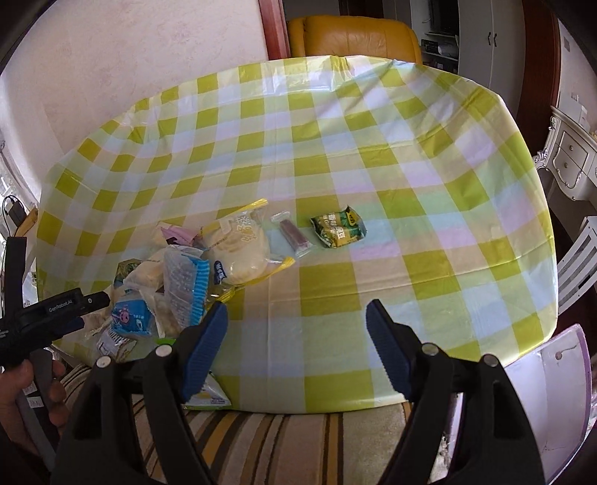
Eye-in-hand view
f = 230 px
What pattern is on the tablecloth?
A checked pattern
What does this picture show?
It shows a gripper held in front of a cloth-covered table with assorted wrapped packets on it.
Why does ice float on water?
Ice is less dense than liquid water because water expands when it freezes.
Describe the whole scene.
A covered table in a home has a cluster of packaged items on its left side and a couple of small packets near the middle. The two dark jaws of a gripper reach in from the bottom, and a hand holds a black handle at the lower left. Behind the table are a tan leather seat and pale cabinet doors.
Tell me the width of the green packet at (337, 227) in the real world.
3.9 centimeters
